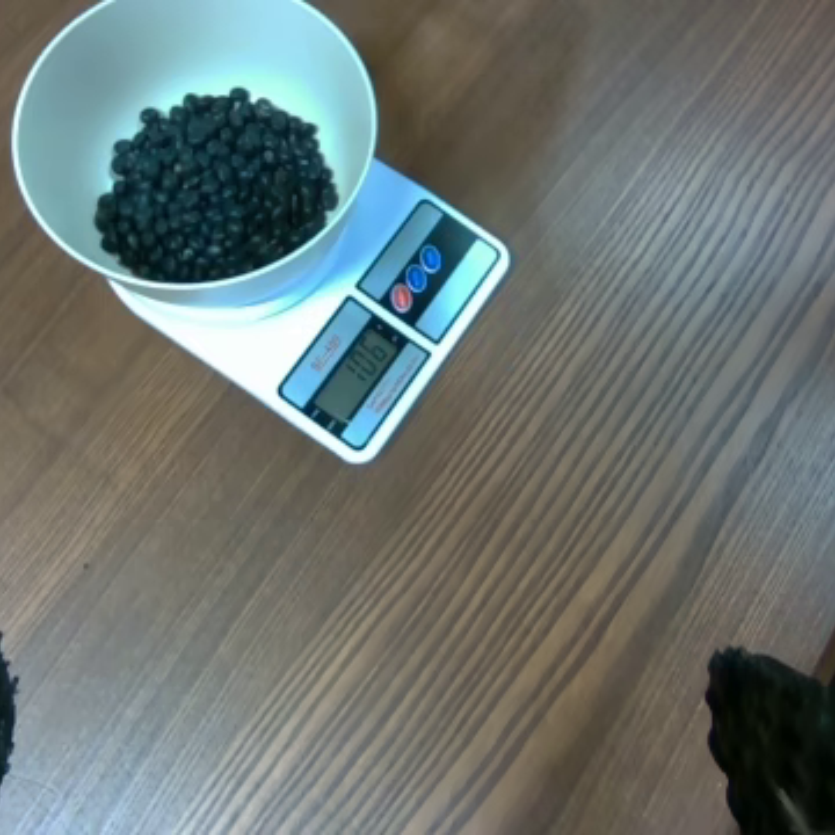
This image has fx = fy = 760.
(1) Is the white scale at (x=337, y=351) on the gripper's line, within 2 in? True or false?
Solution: False
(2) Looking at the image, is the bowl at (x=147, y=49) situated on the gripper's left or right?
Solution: I'd say left.
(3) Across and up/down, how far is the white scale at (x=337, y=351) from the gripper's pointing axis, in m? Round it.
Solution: Move the gripper 0.02 m left and 0.07 m down.
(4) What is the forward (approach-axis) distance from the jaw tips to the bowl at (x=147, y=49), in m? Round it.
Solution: 0.36 m in the pointing direction.
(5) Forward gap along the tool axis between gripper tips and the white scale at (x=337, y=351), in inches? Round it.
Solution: About 12 in.
